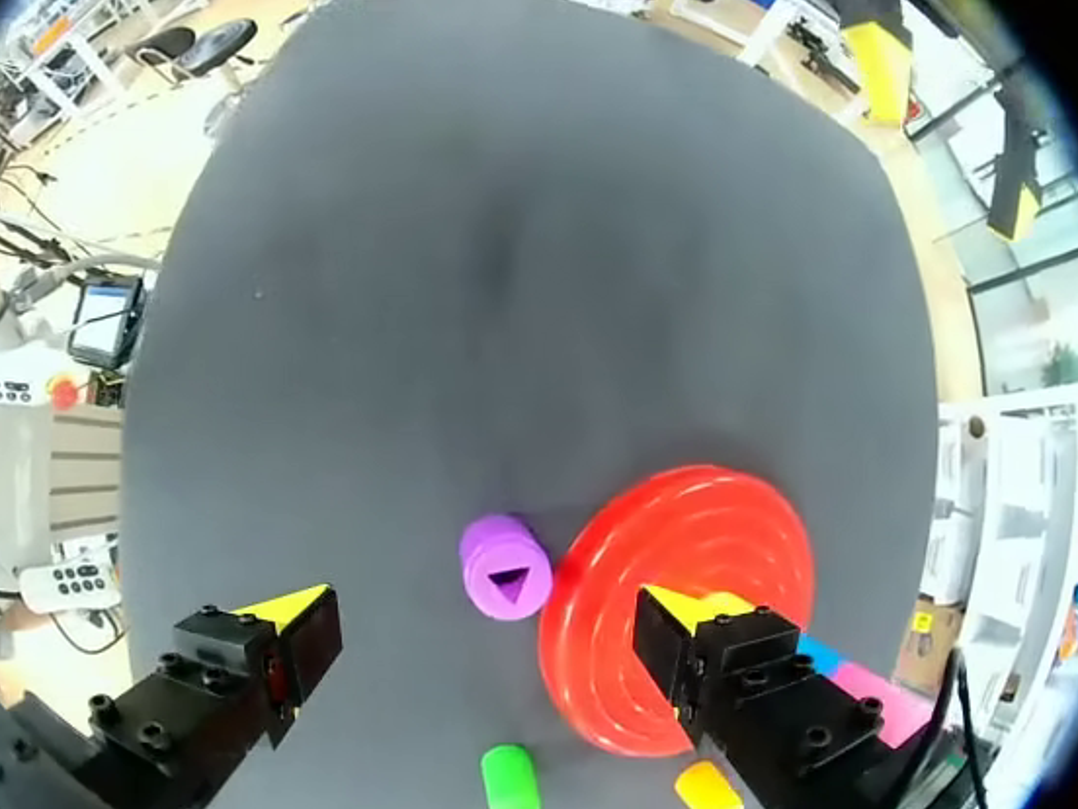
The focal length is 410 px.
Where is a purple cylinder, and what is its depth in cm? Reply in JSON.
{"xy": [506, 563], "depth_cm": 13.7}
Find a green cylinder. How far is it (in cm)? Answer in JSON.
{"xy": [510, 782], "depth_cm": 16.2}
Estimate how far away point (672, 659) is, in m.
0.077
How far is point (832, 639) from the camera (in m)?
0.205
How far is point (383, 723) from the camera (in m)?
0.184
